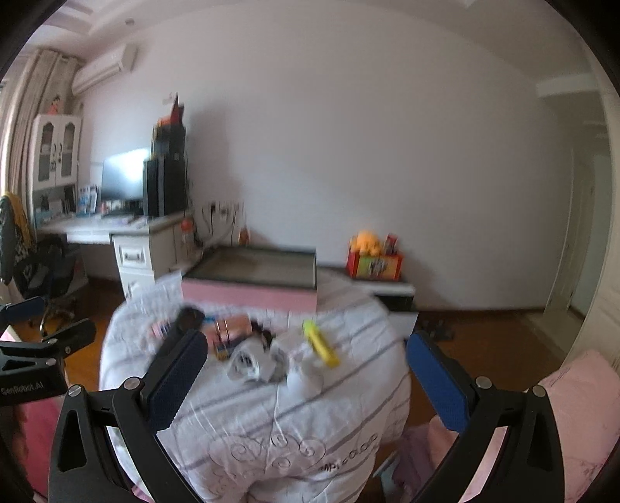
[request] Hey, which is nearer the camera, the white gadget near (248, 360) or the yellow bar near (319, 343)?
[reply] the white gadget
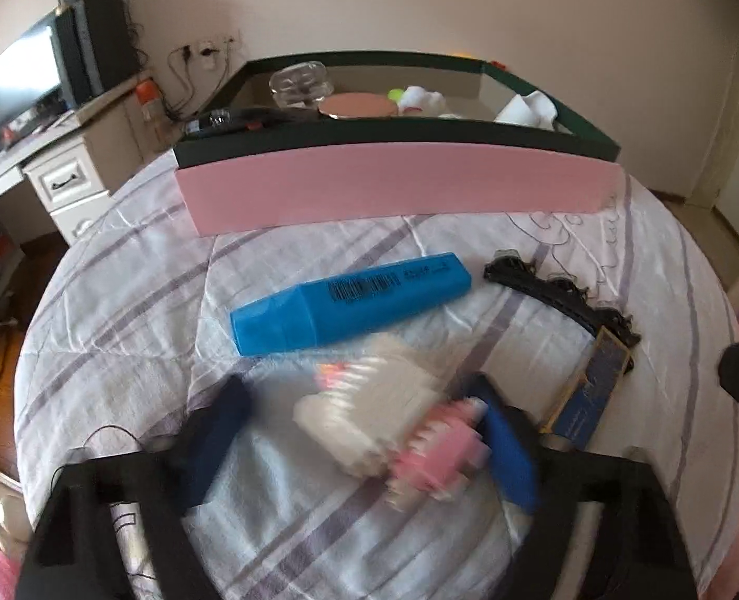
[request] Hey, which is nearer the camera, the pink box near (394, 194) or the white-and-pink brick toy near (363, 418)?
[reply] the white-and-pink brick toy
